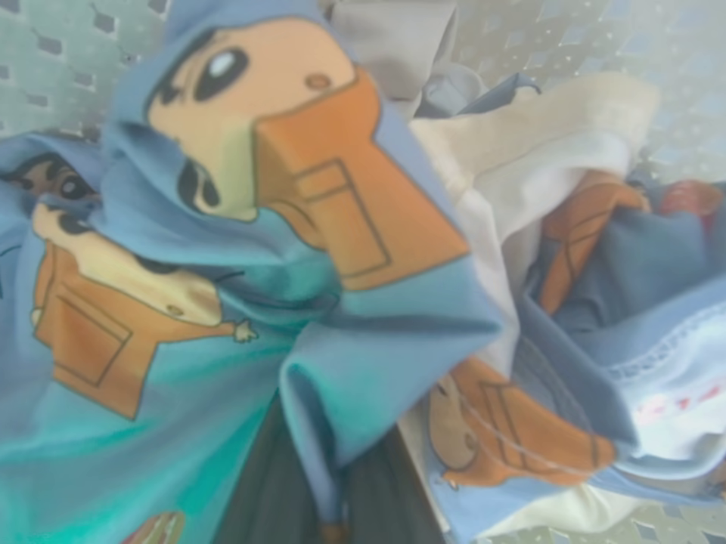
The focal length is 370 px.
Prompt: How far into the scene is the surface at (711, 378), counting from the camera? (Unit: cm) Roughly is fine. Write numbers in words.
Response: nine centimetres

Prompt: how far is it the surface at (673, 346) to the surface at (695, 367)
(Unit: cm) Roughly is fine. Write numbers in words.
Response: one centimetre

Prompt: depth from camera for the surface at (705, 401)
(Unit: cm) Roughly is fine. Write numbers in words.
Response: ten centimetres

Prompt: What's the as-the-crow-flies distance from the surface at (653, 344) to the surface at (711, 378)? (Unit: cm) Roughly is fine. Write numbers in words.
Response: two centimetres

